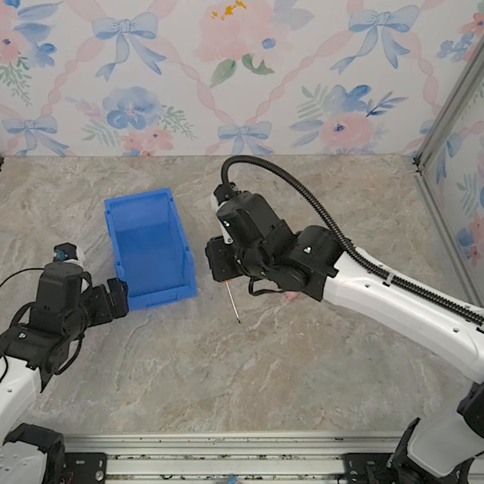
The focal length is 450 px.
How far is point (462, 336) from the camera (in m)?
0.448
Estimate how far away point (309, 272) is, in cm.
52.9
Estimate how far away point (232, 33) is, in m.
0.984
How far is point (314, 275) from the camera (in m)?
0.525
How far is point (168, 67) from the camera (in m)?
1.045
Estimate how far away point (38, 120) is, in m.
1.163
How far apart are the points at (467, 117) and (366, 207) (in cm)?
32.0
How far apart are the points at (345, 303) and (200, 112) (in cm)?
72.5
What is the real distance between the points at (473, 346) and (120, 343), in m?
0.641
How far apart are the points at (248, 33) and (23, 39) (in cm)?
49.8
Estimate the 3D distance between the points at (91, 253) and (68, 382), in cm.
29.0
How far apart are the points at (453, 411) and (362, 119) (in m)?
0.803
